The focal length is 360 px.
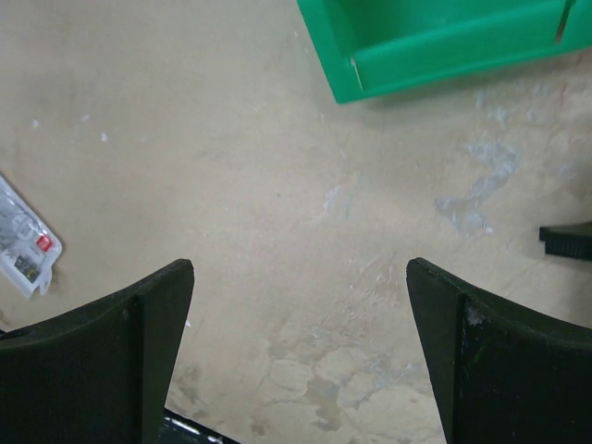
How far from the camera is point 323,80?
227 mm

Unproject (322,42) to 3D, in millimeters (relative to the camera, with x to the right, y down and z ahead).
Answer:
(9, -84, 164)

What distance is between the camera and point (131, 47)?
260 millimetres

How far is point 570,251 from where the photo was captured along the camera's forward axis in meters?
0.190

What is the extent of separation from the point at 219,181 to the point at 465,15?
18.3 centimetres

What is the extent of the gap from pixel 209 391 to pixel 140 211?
0.544 ft

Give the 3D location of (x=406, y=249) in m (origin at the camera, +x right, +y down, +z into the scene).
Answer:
(0.068, 0.014, 0.236)

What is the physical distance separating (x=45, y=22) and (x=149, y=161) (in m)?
0.134

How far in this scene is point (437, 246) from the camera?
23.0 cm

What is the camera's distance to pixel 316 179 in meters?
0.243

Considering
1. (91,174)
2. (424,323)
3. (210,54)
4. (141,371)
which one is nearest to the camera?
(141,371)

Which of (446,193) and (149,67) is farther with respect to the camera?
(149,67)

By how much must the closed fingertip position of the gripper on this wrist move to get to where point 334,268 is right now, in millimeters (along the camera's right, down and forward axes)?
(24, 13, 104)

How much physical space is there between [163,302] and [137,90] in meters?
0.210

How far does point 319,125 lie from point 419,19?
81 mm

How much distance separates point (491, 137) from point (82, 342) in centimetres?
21.7

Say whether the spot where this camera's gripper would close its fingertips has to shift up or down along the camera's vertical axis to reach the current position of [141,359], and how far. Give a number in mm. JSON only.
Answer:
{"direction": "down", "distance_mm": 22}

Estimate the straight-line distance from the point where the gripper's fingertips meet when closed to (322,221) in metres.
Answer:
0.102

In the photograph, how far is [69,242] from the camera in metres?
0.322

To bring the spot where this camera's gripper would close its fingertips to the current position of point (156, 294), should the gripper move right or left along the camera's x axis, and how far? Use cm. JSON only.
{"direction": "left", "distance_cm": 4.4}

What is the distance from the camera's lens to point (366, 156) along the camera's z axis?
0.230 m

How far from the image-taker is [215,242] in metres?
0.277

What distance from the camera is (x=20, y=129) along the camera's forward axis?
309 mm

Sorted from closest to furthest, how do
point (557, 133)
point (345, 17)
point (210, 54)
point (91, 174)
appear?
point (345, 17), point (557, 133), point (210, 54), point (91, 174)

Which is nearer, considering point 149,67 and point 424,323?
point 424,323

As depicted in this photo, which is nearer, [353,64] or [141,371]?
[141,371]

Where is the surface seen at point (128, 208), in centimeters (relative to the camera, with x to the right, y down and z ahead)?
(-14.2, -1.5, 29.4)
